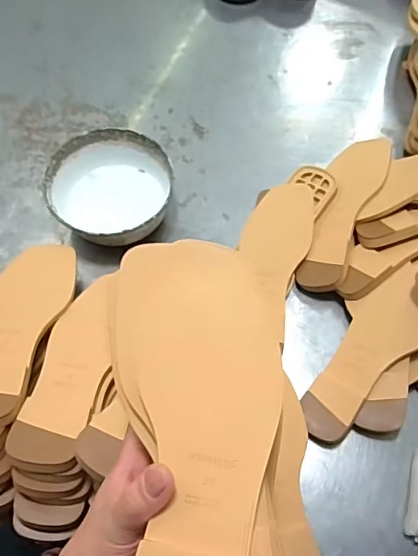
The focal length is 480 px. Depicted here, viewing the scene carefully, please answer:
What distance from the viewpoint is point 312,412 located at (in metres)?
0.512

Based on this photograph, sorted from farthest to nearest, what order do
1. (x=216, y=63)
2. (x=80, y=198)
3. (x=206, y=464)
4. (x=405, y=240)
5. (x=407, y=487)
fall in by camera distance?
(x=216, y=63)
(x=80, y=198)
(x=405, y=240)
(x=407, y=487)
(x=206, y=464)

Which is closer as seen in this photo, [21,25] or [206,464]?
[206,464]

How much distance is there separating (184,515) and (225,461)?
37mm

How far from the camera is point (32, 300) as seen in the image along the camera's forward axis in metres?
0.530

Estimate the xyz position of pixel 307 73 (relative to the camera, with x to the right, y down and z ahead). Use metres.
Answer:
(0.152, -0.295, 0.772)

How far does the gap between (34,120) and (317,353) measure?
50.6 centimetres

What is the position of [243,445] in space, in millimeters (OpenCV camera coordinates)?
(21, 98, 263)

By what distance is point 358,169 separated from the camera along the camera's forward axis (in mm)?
647

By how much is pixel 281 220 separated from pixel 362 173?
0.127 m

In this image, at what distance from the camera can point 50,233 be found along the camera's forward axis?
64.7 cm

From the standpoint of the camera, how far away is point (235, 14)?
32.80 inches

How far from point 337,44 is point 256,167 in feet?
0.860

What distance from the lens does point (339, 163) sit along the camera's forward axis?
658 mm

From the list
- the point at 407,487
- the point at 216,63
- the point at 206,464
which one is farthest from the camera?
the point at 216,63

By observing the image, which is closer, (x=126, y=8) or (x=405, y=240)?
(x=405, y=240)

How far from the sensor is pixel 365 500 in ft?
1.583

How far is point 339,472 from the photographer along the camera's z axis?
497mm

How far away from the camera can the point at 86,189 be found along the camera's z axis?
0.660 metres

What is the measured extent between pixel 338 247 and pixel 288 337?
0.127 meters

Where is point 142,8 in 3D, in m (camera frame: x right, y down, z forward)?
(-0.096, -0.404, 0.839)

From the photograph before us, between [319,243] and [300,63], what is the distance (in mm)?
325

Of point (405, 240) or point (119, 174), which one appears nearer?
point (405, 240)
